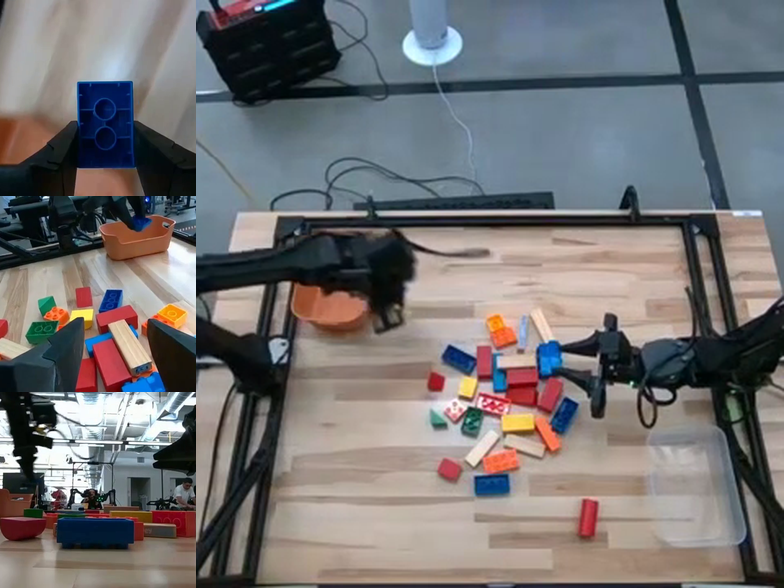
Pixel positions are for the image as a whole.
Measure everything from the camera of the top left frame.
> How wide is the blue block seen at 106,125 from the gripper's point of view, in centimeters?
It's about 3.1 cm across.
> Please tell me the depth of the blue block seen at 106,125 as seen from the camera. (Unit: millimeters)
The blue block seen at 106,125 sits about 99 mm away.
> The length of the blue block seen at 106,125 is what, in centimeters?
Maybe 4.8 cm.
